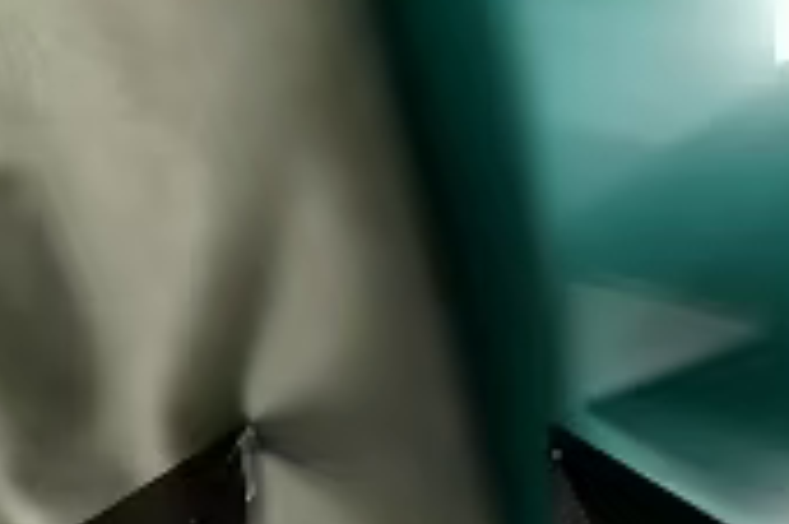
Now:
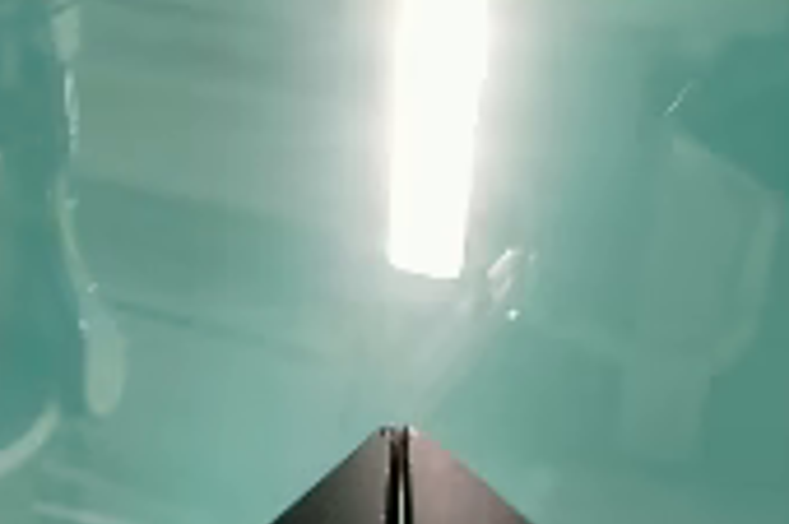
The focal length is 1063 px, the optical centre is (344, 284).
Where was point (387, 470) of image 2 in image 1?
on the gripper
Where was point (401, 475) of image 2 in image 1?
on the gripper
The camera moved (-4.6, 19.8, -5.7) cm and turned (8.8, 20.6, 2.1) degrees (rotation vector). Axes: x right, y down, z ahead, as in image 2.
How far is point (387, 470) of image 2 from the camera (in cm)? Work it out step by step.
In image 1: it moves with the camera, so can't triangulate
Depth ≈ 17.3 cm
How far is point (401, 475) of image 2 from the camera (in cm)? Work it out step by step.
In image 1: it moves with the camera, so can't triangulate
Depth ≈ 17.3 cm
